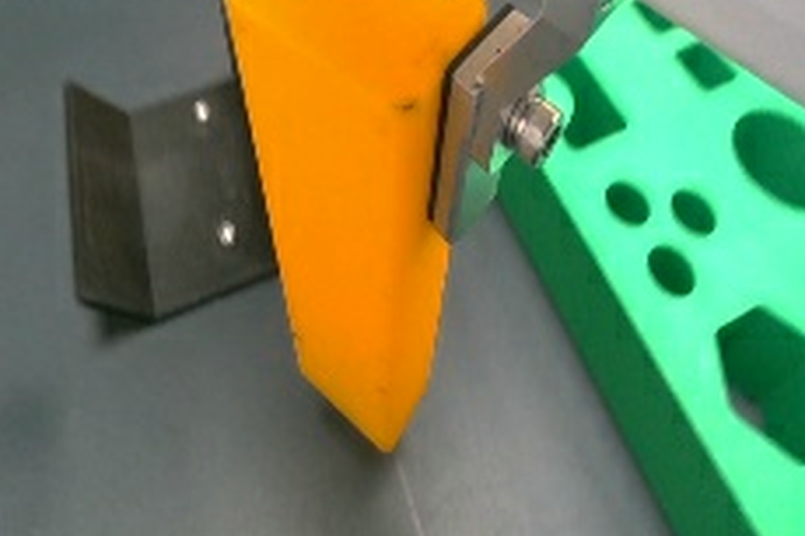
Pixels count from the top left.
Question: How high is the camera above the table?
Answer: 10.3 inches

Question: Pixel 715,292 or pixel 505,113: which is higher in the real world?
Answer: pixel 505,113

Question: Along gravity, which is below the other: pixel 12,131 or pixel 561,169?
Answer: pixel 12,131

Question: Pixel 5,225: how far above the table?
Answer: 0.0 inches

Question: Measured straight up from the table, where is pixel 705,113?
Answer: 1.9 inches

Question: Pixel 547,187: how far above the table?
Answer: 1.7 inches

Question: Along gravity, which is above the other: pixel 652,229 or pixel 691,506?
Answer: pixel 652,229

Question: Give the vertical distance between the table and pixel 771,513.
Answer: 2.0 inches

